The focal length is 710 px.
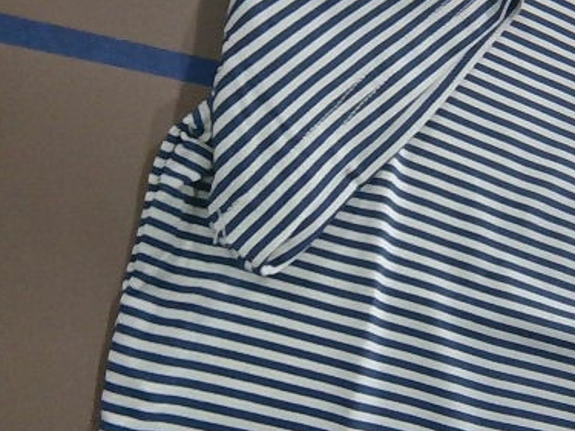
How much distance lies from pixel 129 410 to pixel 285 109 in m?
0.114

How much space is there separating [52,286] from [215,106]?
0.079m

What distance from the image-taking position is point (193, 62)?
0.255m

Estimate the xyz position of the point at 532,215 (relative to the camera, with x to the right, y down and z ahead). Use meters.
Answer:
(0.100, 0.000, 0.289)

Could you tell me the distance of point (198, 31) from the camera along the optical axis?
0.257 metres

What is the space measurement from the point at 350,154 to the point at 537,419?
129 millimetres

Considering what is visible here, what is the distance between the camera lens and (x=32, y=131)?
0.773ft

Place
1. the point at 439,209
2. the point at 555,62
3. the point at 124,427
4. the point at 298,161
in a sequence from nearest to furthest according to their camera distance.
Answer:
the point at 124,427
the point at 298,161
the point at 439,209
the point at 555,62

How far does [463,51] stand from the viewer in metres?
0.286

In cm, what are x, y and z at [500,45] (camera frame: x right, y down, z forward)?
(8.9, -7.1, 29.3)

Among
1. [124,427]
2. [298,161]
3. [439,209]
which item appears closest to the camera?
[124,427]

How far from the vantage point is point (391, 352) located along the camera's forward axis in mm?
263

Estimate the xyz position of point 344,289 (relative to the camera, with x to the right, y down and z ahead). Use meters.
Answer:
(0.021, 0.027, 0.259)

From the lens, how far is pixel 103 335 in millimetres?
236

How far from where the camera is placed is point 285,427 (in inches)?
9.73

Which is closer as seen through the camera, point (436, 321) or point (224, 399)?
point (224, 399)

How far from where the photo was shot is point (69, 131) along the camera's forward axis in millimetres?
239

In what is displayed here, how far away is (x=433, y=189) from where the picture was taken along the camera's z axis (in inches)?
10.90

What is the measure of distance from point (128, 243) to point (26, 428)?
0.065 meters

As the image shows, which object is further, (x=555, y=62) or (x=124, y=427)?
(x=555, y=62)

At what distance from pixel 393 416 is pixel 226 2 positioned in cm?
16.3

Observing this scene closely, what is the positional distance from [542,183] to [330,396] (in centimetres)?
12.5
